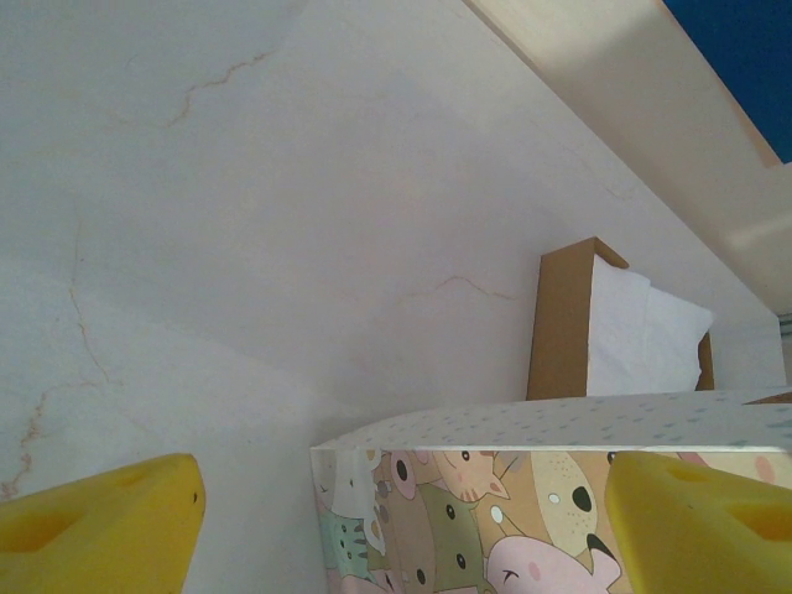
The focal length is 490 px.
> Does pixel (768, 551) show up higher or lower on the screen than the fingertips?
In the image, pixel (768, 551) appears lower than the fingertips.
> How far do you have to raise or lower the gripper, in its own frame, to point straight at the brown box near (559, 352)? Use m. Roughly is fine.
It's 0.14 metres down in the gripper's frame.
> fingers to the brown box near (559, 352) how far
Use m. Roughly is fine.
0.33 metres from the fingertips.
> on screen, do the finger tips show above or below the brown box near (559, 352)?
The finger tips appear below the brown box near (559, 352) in the image.
